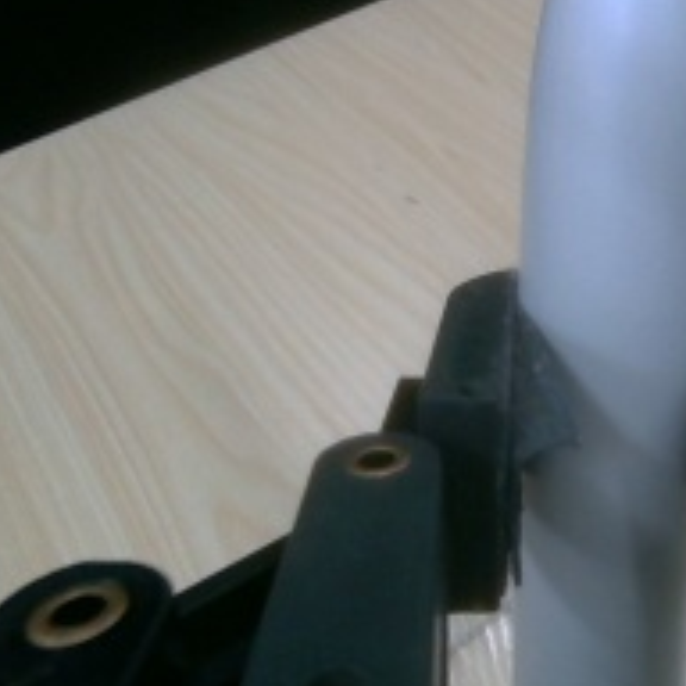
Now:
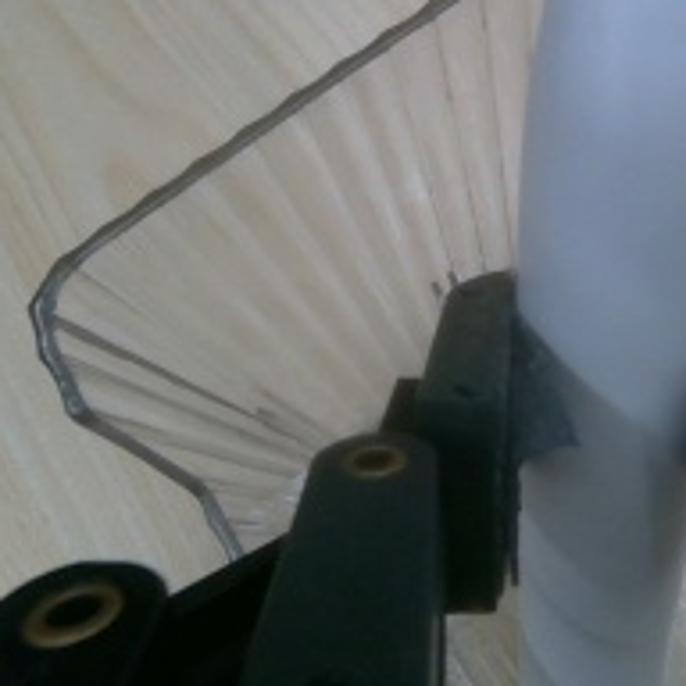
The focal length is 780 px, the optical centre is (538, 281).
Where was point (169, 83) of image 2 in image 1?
[260, 443]
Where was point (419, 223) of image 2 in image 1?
hidden
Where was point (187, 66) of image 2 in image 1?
[273, 430]
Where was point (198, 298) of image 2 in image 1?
hidden
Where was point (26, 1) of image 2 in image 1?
[166, 389]
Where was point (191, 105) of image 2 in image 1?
[274, 458]
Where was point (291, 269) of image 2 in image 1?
hidden
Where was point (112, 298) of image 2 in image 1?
hidden
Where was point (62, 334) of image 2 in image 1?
hidden
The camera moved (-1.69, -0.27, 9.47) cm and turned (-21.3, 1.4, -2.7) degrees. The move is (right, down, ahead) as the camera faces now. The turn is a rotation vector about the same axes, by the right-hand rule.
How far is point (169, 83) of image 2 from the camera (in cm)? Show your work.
Same point in image 1: (260, 443)
Lens distortion: small
With the camera's turn undone = (260, 443) rotated by (21.3, -1.4, 2.7) degrees = (239, 136)
Shift in x = 239 − 169 = 70 px
Pixels from centre = 239 − 538 = -299 px
Depth = (focal length × move right − pixels from centre × move ahead) ÷ shift = (780 × (-1.69) − (-299) × 9.47) ÷ 70 = (-1318.2 − (-2831.53)) ÷ 70 = 1513.33 ÷ 70 = 21.6 cm
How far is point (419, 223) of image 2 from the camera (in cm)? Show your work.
Same point in image 1: hidden, so can't triangulate
Depth by eye ≈ 20.0 cm
